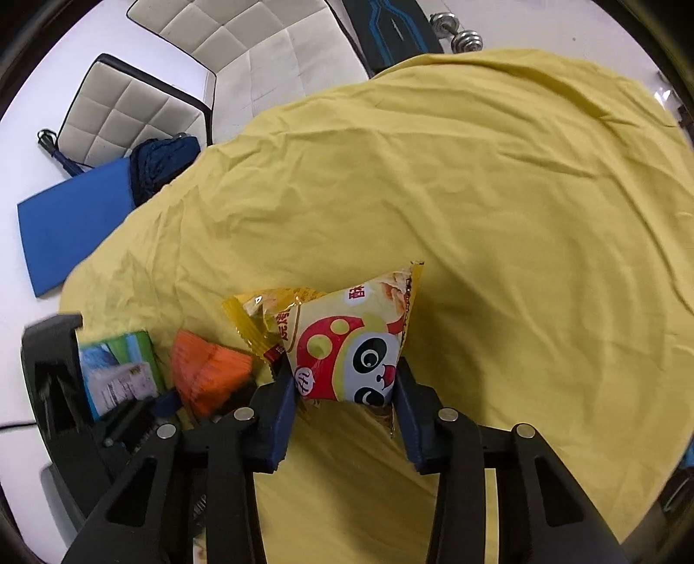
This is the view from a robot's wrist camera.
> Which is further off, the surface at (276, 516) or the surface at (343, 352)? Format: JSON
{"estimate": "surface at (276, 516)"}
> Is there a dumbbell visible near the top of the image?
Yes, a metallic dumbbell is visible near the top.
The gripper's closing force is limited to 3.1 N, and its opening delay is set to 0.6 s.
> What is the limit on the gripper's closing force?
The gripper's closing force is limited to 3.1 N.
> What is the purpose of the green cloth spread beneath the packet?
The cloth is yellow, not green; it covers the surface.
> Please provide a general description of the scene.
A black two-fingered gripper is positioned over a surface covered with a wrinkled cloth, with a brightly printed packet between its fingers. Other small packages lie at the lower left, partly hidden by the gripper. Quilted, light-coloured seating and a flat blue object are visible beyond the covered surface.
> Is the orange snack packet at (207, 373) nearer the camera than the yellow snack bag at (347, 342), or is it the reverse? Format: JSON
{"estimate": "yellow snack bag"}
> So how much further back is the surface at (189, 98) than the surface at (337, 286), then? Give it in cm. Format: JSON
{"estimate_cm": 36.9}
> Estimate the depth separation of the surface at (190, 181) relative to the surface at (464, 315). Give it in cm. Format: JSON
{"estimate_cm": 4.9}
